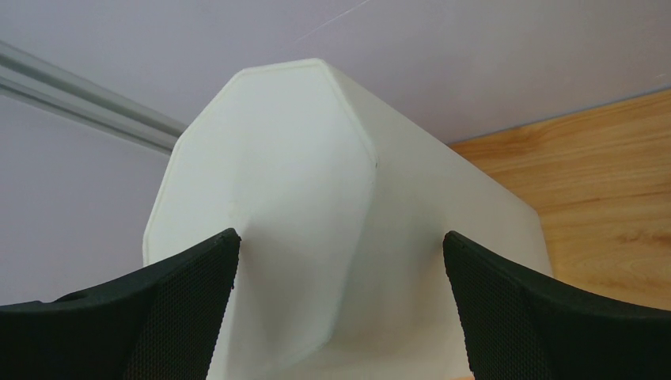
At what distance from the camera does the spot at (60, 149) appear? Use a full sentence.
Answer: The range from the camera to the spot at (60, 149) is 305 millimetres.
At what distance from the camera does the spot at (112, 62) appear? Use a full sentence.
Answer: The range from the camera to the spot at (112, 62) is 283 millimetres.
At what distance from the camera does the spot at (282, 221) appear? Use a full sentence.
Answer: The range from the camera to the spot at (282, 221) is 127 millimetres.
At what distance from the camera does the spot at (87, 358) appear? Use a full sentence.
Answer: The range from the camera to the spot at (87, 358) is 63 millimetres.
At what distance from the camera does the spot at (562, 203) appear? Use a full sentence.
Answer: The range from the camera to the spot at (562, 203) is 327 millimetres.
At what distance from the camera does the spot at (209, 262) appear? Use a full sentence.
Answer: The range from the camera to the spot at (209, 262) is 117 millimetres.
